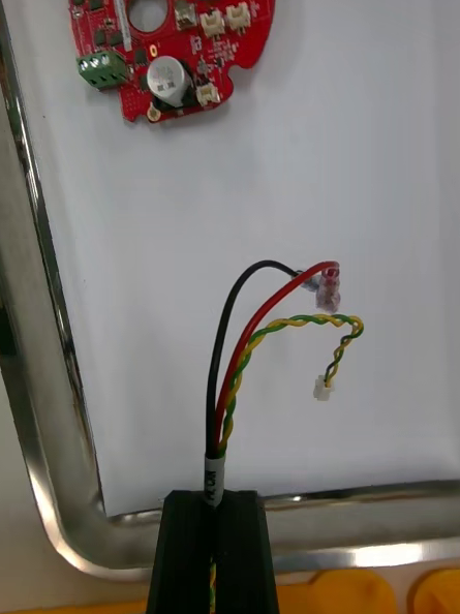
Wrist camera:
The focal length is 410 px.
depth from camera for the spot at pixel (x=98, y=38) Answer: 17.5cm.
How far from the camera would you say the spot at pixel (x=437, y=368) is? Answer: 20.9cm.
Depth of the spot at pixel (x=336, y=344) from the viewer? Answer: 20.6cm.
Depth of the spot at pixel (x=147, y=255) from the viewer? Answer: 19.8cm.
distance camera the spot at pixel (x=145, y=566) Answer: 20.2cm.
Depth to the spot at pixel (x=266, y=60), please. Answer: 18.0cm.
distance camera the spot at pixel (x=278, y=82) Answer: 18.2cm.
